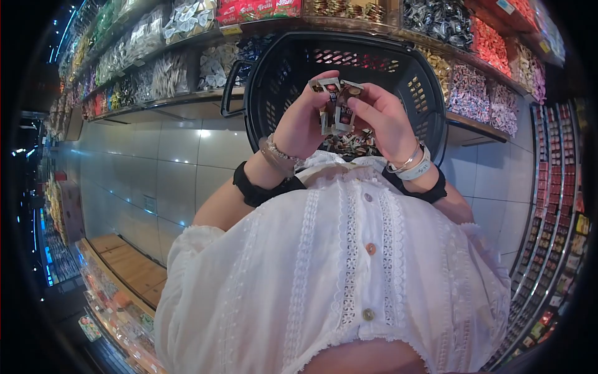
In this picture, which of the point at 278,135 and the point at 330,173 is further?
the point at 330,173

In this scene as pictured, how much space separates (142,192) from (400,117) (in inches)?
105.52

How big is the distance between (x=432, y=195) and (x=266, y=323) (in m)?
0.248

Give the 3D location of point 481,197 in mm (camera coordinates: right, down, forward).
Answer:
(1733, 224, 1268)

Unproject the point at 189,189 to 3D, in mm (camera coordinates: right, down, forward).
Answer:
(-1083, 135, 1556)

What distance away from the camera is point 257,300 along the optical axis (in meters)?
0.124

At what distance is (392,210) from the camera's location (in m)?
0.182

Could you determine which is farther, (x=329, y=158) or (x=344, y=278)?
(x=329, y=158)

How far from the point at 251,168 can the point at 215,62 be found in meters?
0.864

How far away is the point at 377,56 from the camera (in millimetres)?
451

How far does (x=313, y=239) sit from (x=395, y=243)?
7.8 centimetres

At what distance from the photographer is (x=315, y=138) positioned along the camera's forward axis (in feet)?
0.813

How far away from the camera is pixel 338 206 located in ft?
0.603

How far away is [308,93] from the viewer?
7.55 inches

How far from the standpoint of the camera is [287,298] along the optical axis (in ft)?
0.415

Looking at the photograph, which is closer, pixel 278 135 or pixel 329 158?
pixel 278 135

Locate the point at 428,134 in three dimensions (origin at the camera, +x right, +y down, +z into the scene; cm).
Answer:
(33.1, -10.9, 42.8)

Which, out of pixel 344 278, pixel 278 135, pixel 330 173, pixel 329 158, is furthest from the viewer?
pixel 329 158

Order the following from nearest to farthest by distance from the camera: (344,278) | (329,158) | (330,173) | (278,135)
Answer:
(344,278)
(278,135)
(330,173)
(329,158)

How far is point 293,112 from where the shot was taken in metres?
0.196

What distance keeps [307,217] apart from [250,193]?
0.109 m

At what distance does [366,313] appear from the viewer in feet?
0.366

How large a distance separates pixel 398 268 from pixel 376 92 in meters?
0.199
